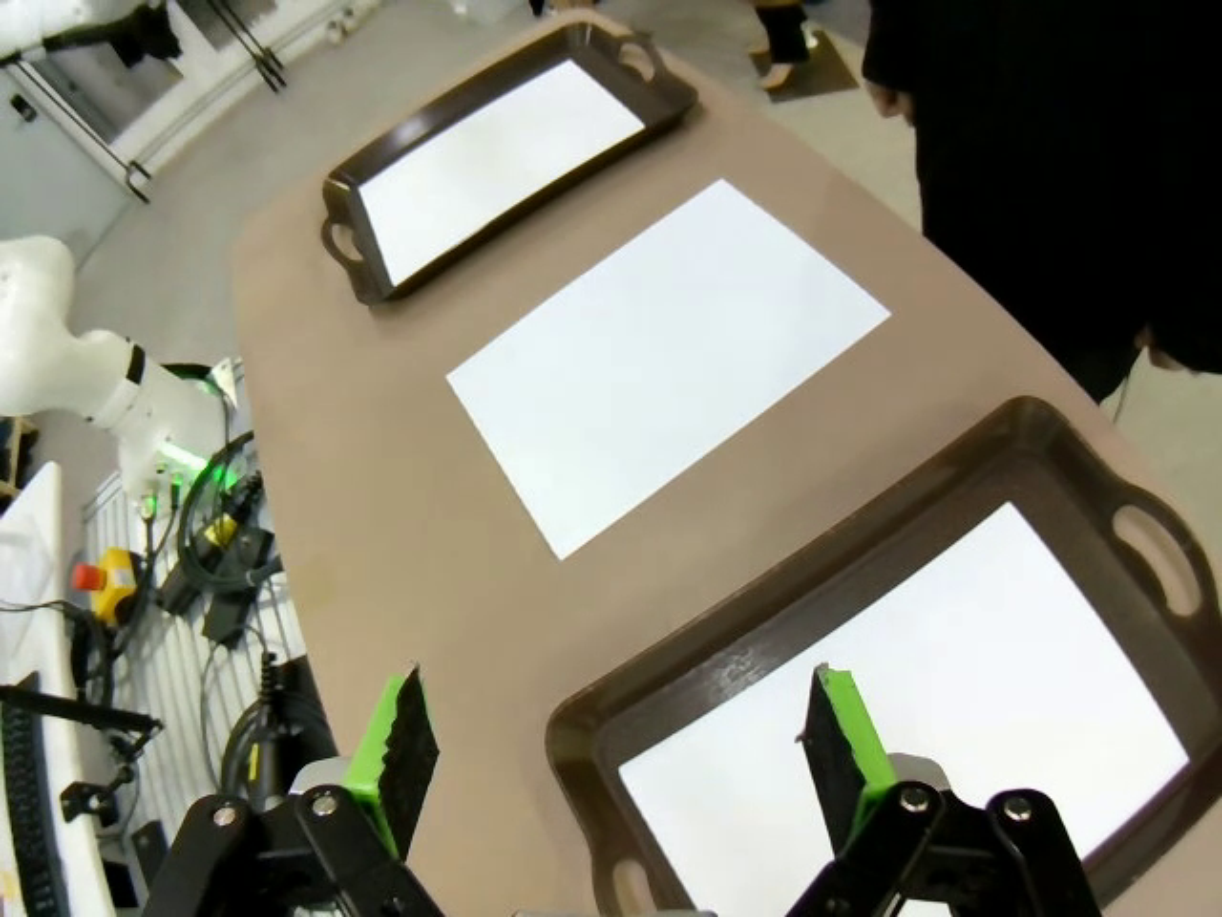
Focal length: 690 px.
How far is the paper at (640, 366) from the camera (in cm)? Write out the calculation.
Actual size ≈ 30.2 cm
Opposite edges: (503, 468), (807, 244)
Size in the image = √((807 - 503)² + (468 - 244)²) = 378 px
Distance from the camera = focal length × actual size / size in the image = 690 × 30.2 / 378 = 55.1 cm
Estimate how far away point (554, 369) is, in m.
0.546
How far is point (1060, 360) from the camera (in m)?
0.618
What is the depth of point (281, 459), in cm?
60.9
